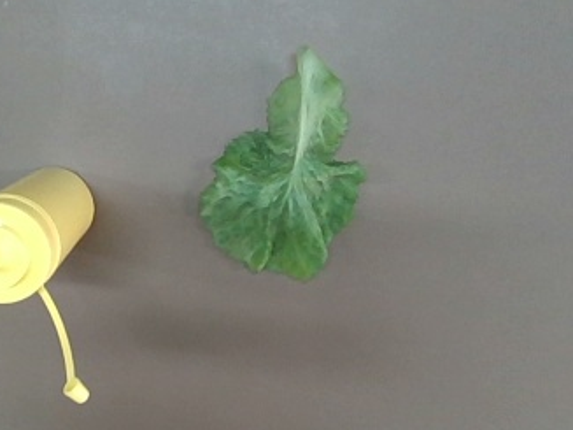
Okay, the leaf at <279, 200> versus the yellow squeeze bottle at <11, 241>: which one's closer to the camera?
Between the leaf at <279, 200> and the yellow squeeze bottle at <11, 241>, the lens is nearest to the yellow squeeze bottle.
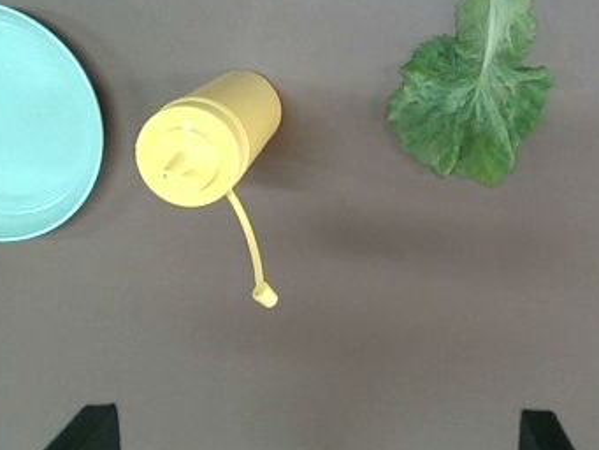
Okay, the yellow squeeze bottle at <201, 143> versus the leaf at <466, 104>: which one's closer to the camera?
Between the yellow squeeze bottle at <201, 143> and the leaf at <466, 104>, the lens is nearest to the yellow squeeze bottle.
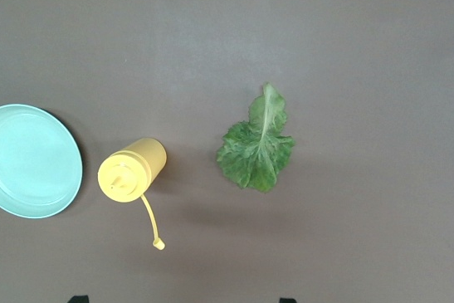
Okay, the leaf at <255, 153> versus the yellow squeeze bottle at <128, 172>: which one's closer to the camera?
Between the leaf at <255, 153> and the yellow squeeze bottle at <128, 172>, the lens is nearest to the yellow squeeze bottle.
